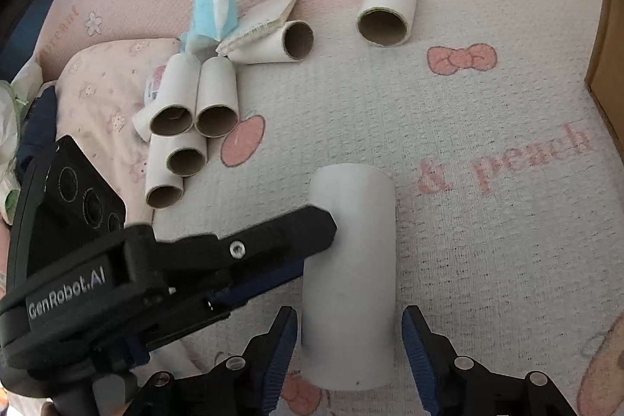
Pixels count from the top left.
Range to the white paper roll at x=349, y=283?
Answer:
That's 105 mm.
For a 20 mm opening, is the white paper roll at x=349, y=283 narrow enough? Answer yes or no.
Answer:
No
